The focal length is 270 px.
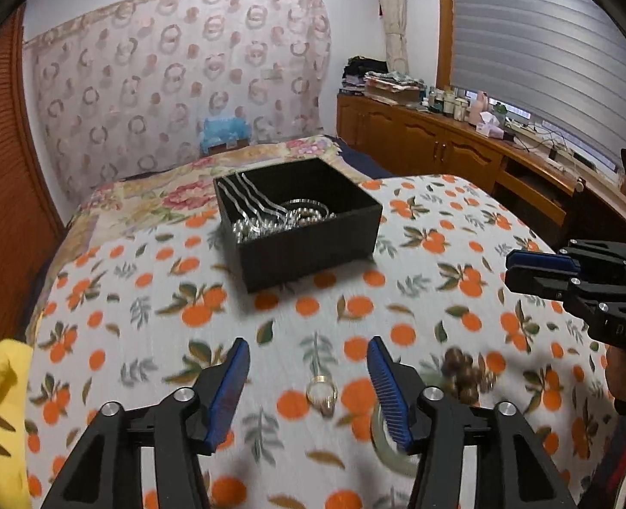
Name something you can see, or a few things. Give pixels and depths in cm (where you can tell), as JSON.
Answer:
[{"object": "gold ring", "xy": [321, 392]}, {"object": "black box", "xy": [305, 229], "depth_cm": 19.9}, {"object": "orange-print cloth", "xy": [145, 328], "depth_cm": 18.7}, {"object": "pale green bangle", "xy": [390, 451]}, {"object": "brown bead bracelet", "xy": [464, 371]}]

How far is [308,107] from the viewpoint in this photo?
6.364ft

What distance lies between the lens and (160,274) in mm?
235

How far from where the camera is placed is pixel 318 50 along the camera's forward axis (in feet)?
5.451

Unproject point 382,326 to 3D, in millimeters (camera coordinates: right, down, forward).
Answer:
(55, 56, 197)

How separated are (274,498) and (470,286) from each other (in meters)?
0.245

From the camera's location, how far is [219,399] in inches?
2.93

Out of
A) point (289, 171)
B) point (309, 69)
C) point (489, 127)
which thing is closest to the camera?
point (289, 171)

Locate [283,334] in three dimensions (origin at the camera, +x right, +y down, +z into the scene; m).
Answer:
(-0.022, 0.059, 0.191)

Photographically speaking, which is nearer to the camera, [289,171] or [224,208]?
[224,208]

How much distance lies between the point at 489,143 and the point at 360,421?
54.80 inches

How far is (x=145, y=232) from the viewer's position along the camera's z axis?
28.5cm

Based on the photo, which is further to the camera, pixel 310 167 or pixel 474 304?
pixel 310 167

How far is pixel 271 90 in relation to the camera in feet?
5.800

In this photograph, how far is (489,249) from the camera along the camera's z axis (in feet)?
0.908

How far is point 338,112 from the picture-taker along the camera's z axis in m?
2.111

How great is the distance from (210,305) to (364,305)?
0.129 metres

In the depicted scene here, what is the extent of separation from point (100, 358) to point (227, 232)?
167mm
